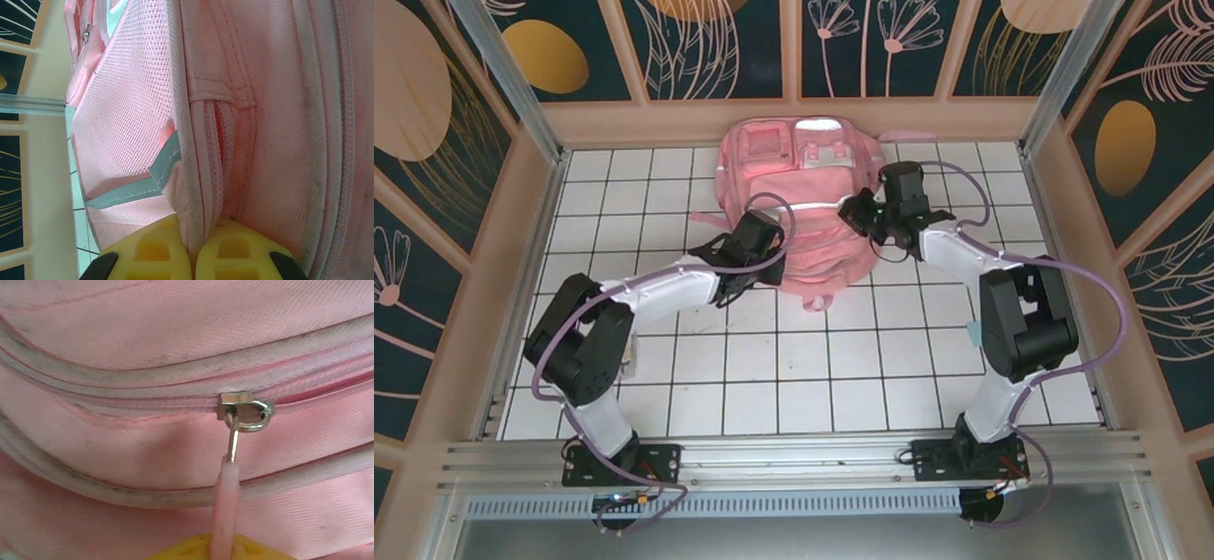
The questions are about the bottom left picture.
**Tell me the distance from the camera to the metal slider at <245, 410>.
[A] 185 mm
[B] 49 mm
[C] 95 mm**
[C] 95 mm

**Of pixel <222, 493> and pixel <99, 469>, which has the smaller depth?
[A] pixel <99, 469>
[B] pixel <222, 493>**
[B] pixel <222, 493>

**What is the distance between the camera and pixel <359, 308>?
[A] 43 mm
[B] 170 mm
[C] 341 mm
[D] 85 mm**
[D] 85 mm

**Next, the distance between pixel <359, 405> and pixel <359, 308>.
[A] 30 mm
[B] 19 mm
[C] 12 mm
[D] 7 mm**
[A] 30 mm

